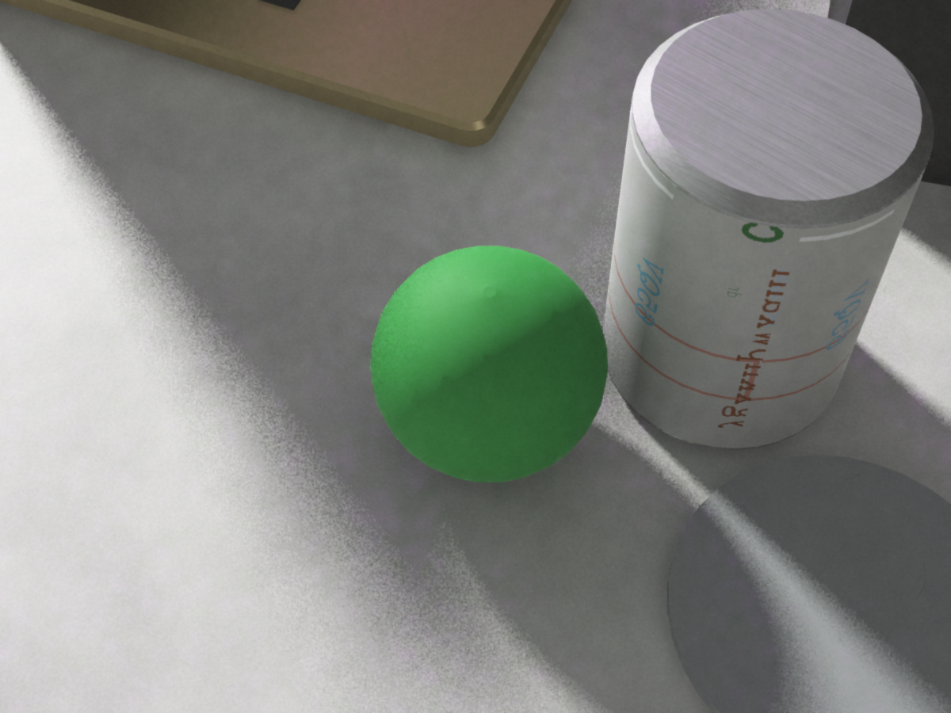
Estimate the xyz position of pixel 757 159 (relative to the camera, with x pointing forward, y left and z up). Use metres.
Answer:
(0.314, -0.067, 0.047)

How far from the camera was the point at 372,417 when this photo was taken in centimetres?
40.4

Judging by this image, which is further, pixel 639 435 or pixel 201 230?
pixel 201 230

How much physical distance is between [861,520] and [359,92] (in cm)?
22.4

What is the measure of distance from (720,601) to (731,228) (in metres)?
0.11

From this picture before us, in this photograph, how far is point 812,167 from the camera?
31.3cm

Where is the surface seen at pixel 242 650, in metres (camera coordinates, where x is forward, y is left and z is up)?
(0.361, 0.063, -0.080)

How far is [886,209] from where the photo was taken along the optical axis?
31.3 cm

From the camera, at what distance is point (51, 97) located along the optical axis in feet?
1.58

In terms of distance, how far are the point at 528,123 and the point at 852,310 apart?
165 mm

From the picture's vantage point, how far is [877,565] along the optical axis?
370mm

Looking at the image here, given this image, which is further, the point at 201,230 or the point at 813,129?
the point at 201,230

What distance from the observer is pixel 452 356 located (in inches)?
13.47

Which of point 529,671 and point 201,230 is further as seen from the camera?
point 201,230

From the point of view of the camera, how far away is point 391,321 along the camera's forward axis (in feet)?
1.17

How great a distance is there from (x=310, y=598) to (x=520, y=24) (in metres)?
0.23

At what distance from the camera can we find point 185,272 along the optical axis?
0.44m

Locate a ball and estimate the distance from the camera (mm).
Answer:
(489, 364), 341 mm
